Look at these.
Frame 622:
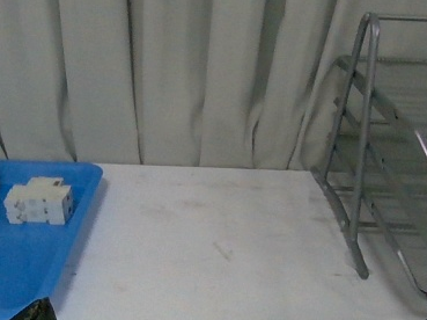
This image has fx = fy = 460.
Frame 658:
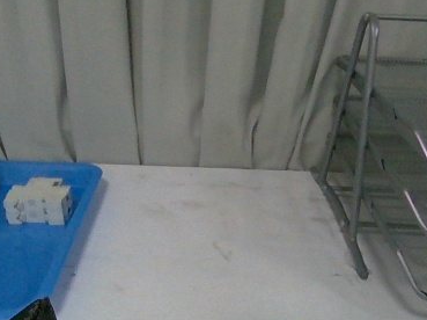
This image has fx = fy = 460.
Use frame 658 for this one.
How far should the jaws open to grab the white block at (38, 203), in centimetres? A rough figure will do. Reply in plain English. Approximately 8 cm.
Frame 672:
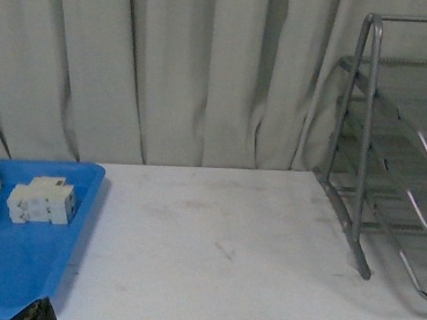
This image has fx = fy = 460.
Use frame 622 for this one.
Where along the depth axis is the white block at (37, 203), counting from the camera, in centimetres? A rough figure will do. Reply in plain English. Depth: 58 cm.
